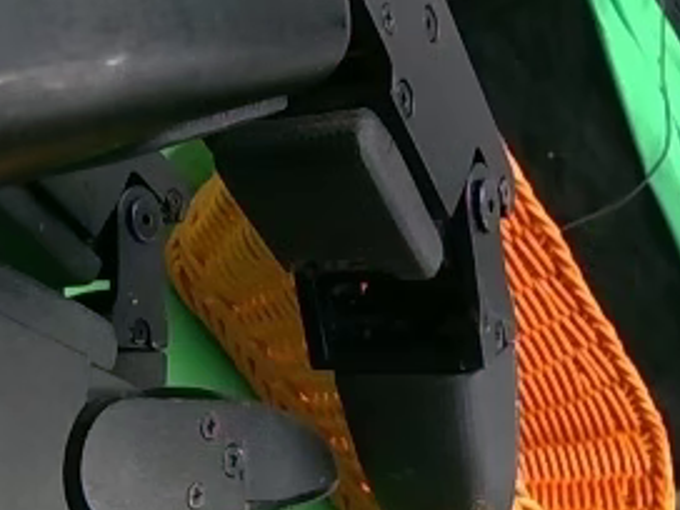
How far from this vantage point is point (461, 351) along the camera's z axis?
144mm

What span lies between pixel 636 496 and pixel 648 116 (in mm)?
509

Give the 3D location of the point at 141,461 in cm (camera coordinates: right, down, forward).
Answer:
(-2.6, 2.7, 12.6)

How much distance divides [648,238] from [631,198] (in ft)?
0.153

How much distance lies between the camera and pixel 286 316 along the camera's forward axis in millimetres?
348

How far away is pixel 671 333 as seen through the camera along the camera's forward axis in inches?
38.72

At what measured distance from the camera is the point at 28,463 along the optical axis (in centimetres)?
11.1

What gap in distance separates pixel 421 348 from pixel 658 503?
374 millimetres

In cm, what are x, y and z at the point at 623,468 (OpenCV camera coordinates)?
(14.7, 11.1, 49.6)

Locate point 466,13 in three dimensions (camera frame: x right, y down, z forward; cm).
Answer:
(11.1, -20.9, 87.6)

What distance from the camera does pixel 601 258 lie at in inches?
37.98

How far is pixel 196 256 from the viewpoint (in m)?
0.358

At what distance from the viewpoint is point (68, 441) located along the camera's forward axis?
118mm

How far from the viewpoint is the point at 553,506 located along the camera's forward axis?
0.489m

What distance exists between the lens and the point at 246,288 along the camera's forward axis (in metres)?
0.350
